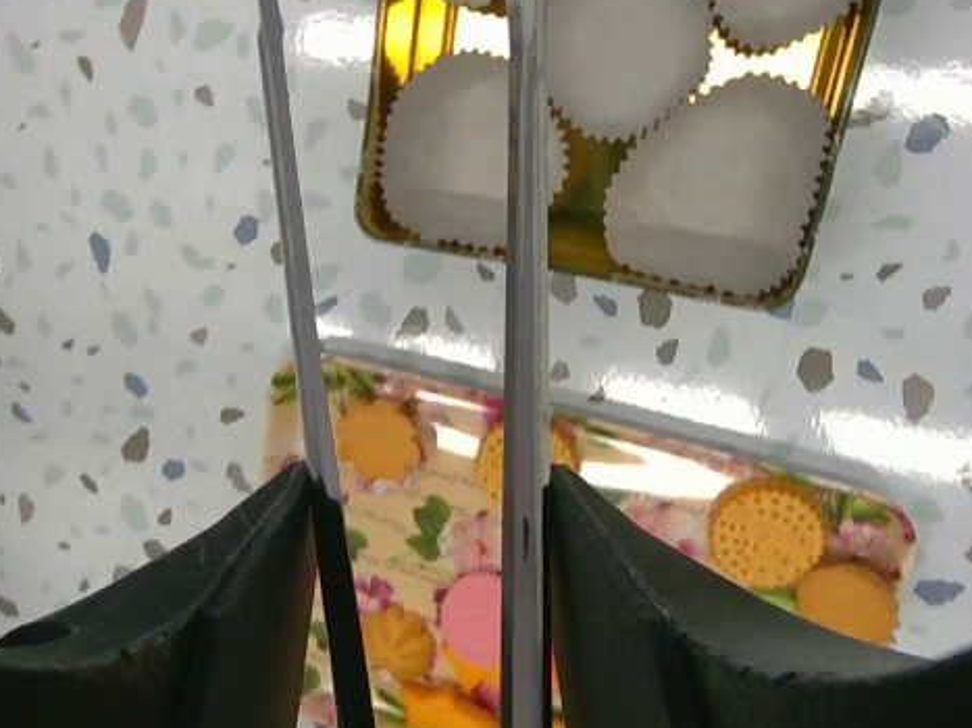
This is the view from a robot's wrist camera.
A person stands in front of the camera, facing it. Which of their hands, left or right, is nearer to the orange cookie located at 764,523?

left

With left and right reversed by mistake, which of the orange cookie located at 764,523 or the pink cookie located at 469,612 would be picked as 'the one on the left'?

the orange cookie

